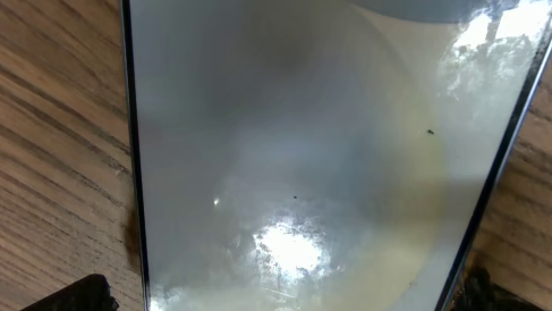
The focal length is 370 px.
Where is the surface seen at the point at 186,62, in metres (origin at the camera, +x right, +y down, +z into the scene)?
(-0.018, -0.019, 0.078)

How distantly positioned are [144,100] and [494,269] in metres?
0.093

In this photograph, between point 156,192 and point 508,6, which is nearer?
point 508,6

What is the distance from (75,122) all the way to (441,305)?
0.102m

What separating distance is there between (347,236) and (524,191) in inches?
1.62

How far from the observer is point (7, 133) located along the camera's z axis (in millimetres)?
92

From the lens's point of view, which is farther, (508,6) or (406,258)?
(406,258)

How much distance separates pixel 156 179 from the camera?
89 mm

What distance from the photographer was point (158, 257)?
0.097 m

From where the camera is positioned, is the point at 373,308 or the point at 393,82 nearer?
the point at 393,82

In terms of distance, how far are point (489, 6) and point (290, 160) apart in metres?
0.048

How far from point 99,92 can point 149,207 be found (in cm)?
2.9

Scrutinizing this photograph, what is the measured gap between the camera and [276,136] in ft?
0.262

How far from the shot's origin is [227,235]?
9.1 cm

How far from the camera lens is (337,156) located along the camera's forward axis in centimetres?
8.0

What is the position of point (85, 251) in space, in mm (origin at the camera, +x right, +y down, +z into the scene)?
(-54, 27, 105)

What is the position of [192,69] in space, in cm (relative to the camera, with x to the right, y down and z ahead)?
(-1.7, -1.8, 7.8)

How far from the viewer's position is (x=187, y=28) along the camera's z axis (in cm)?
7.5

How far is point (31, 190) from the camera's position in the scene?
9.8 cm

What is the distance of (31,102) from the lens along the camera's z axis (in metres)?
0.088
